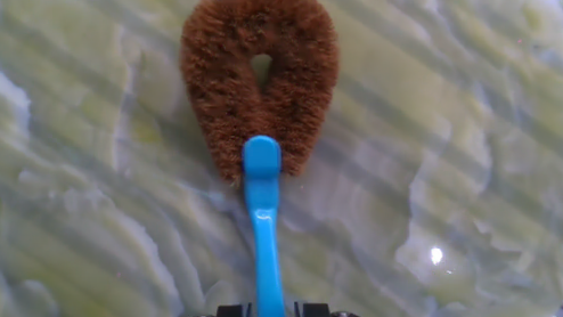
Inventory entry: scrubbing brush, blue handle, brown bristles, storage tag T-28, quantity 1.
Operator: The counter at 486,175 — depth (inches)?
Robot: 11.8
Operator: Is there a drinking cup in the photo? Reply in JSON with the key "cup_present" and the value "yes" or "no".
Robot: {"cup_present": "no"}
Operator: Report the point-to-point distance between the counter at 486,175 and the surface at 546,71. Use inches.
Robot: 2.8
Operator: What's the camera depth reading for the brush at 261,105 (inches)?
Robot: 10.4
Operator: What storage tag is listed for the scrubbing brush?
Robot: T-28
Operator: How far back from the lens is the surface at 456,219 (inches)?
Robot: 11.7
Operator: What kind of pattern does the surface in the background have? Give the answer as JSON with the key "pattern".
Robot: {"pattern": "marbled"}
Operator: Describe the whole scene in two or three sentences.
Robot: A brush with a bright blue handle and a loop of brown bristles lies on a glossy, marbled surface in pale green and grey tones. Dark parts, probably the gripper's tips, show at the bottom edge around the end of the handle. A small bright reflection shines on the surface to the right.
